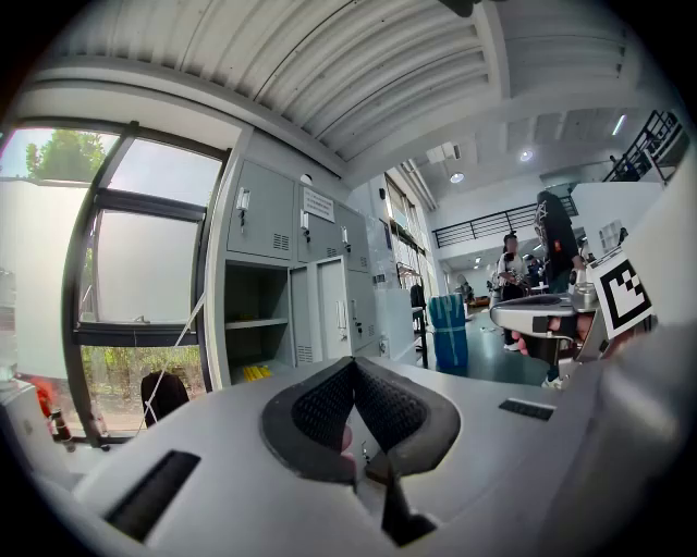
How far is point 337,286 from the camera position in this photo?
1.812ft

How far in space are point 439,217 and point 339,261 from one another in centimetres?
722.4

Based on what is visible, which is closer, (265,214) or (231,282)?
(265,214)

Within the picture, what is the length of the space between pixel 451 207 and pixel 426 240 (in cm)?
201.4

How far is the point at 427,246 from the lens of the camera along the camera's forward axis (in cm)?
574.5

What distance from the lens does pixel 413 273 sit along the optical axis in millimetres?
3045

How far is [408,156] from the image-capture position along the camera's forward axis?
4.874ft

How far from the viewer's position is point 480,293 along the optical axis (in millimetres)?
5318

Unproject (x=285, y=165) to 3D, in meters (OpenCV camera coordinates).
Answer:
(-0.576, -1.007, 1.257)

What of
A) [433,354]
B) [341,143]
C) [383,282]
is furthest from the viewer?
[433,354]

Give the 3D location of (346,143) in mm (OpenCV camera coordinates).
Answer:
(-36, -1534, 1563)

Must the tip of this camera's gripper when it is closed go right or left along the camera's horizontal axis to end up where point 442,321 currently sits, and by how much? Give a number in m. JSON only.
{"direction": "right", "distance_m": 1.094}

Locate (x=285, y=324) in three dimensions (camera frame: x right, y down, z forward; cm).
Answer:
(-27.8, 20.6, 67.3)

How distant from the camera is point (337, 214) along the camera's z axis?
94.6 cm

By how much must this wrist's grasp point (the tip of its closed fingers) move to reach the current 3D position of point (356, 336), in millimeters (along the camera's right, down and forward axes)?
(28, 265, 742)

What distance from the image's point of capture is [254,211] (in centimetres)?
55.6

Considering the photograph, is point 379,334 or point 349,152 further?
point 349,152

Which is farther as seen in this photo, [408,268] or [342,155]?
[408,268]

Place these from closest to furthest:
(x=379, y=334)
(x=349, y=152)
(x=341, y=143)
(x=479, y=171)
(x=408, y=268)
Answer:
1. (x=379, y=334)
2. (x=341, y=143)
3. (x=349, y=152)
4. (x=408, y=268)
5. (x=479, y=171)

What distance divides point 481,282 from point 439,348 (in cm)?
534.7

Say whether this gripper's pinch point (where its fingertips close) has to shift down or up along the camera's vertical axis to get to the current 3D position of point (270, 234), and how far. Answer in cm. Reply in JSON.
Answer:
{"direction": "up", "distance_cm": 22.4}

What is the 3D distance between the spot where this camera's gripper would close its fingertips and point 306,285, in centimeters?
52.1

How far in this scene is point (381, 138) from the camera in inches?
59.30

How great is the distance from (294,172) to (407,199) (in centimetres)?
555.5

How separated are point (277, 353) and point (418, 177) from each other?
6.32m

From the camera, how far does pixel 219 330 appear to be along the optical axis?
406 mm

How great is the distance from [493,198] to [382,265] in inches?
272.74
